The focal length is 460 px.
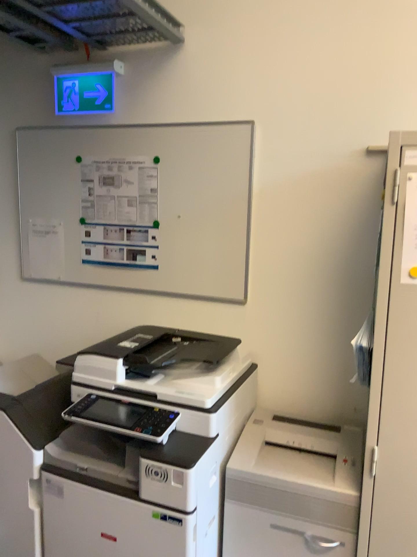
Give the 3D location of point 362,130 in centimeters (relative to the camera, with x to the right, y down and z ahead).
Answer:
(58, -53, 173)

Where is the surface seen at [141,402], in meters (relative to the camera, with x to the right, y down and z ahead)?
(-0.23, 0.45, 1.61)

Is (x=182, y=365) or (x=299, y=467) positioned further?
(x=182, y=365)

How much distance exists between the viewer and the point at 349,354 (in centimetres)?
186

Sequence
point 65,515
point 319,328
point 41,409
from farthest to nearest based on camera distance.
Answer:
point 319,328 → point 41,409 → point 65,515

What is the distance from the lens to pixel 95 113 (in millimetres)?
2086

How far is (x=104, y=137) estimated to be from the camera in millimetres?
2098

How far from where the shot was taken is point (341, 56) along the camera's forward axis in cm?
171

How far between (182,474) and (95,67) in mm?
1750

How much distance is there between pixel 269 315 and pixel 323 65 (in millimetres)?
1000

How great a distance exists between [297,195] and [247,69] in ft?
1.77

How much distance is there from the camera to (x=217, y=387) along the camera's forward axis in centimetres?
161

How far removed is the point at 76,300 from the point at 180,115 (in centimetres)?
102

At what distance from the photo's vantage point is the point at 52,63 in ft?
7.08

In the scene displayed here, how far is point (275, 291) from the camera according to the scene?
6.34 ft

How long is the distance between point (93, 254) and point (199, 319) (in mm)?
605

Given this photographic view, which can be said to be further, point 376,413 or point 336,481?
point 336,481

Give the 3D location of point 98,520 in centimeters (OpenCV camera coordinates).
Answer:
(-37, 82, 154)

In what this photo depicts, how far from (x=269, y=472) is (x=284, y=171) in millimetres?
1114

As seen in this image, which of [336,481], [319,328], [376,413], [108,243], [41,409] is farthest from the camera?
[108,243]

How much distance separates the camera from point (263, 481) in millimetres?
1528

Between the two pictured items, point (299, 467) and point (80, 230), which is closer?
point (299, 467)

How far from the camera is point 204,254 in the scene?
2.01 metres
